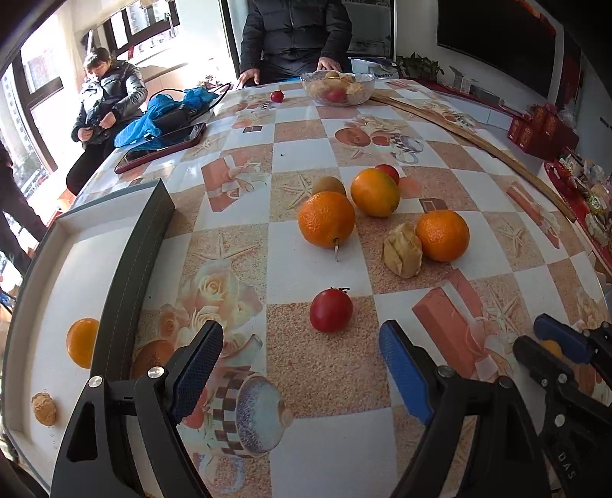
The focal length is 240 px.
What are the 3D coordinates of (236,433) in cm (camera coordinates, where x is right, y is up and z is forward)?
(-3.3, -8.8, 9.4)

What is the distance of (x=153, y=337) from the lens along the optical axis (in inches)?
5.00

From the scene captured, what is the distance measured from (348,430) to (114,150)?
587 mm

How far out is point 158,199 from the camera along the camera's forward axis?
0.554 ft

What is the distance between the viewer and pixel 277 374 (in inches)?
4.42

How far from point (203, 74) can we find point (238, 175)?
3.948 feet

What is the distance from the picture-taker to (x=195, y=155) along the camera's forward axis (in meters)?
0.255

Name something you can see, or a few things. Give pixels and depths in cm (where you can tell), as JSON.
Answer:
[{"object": "grey tray", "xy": [130, 264], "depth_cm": 13.5}, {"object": "papery husk fruit", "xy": [402, 250], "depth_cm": 12.4}, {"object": "long wooden stick", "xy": [478, 142], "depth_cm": 22.7}, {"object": "kiwi", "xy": [328, 186]}, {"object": "phone", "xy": [161, 148], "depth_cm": 27.9}, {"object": "small red fruit", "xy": [331, 309], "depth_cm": 11.3}]

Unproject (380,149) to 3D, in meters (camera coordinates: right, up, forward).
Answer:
(0.088, 0.122, 0.226)

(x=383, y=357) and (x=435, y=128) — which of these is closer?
(x=383, y=357)

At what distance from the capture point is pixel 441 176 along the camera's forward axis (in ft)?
0.640

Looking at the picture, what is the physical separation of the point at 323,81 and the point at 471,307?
34.9 centimetres

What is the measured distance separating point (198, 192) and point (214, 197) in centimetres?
2.4

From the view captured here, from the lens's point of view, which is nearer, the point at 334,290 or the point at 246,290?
the point at 334,290

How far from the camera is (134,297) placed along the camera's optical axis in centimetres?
13.6

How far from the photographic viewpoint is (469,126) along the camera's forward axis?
10.63 inches

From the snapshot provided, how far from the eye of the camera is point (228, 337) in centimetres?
12.5
